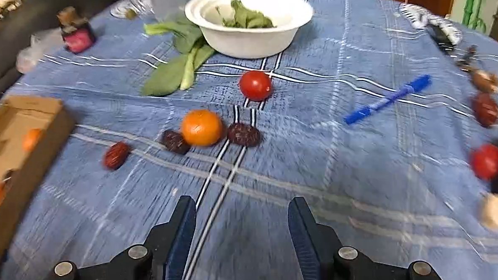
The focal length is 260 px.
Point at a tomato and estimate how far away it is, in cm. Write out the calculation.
Position in the image: (255, 85)
Edges: (238, 86), (272, 86)
Apparent size = 272 − 238 = 34 px
True size ≈ 3.2 cm
Depth = focal length × true size ÷ apparent size = 260 × 3.2 ÷ 34 = 24.5 cm
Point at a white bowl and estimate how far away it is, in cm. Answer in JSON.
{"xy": [248, 42], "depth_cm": 26.4}
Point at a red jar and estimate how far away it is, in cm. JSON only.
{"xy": [77, 37], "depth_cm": 39.1}
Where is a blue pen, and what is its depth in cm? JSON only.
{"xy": [387, 99], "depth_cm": 22.9}
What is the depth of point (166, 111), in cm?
25.8
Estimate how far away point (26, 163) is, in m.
0.202
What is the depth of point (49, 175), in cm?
22.7
